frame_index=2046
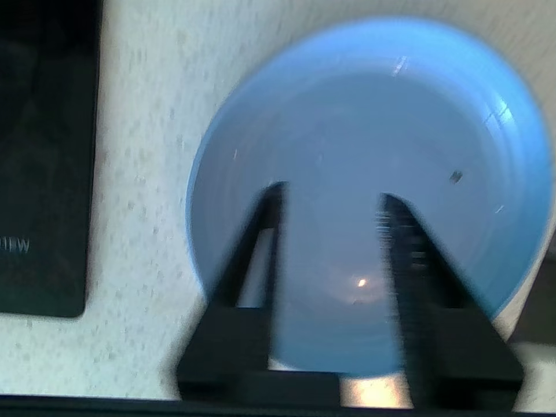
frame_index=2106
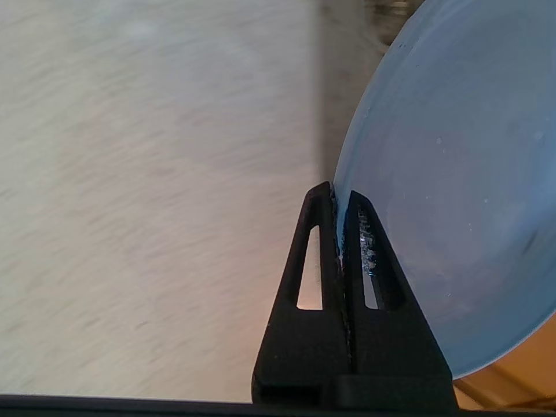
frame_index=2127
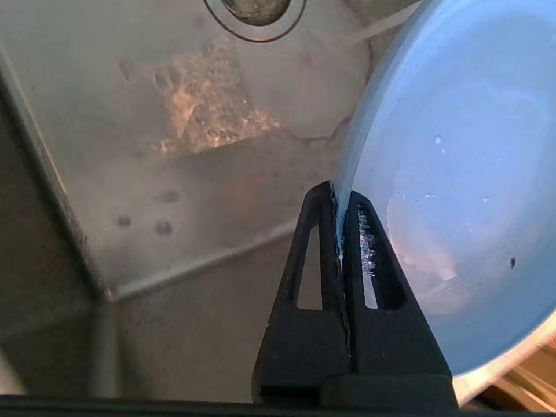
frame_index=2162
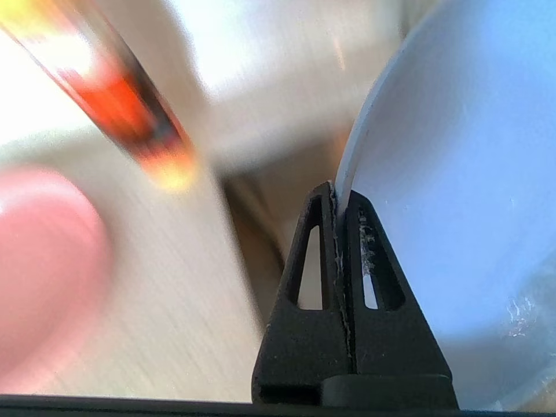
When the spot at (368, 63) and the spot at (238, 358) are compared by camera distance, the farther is the spot at (368, 63).
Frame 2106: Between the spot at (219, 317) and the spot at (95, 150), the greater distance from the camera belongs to the spot at (219, 317).
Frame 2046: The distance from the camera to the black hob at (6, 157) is 0.195 m.
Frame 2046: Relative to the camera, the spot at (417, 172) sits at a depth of 0.213 m.
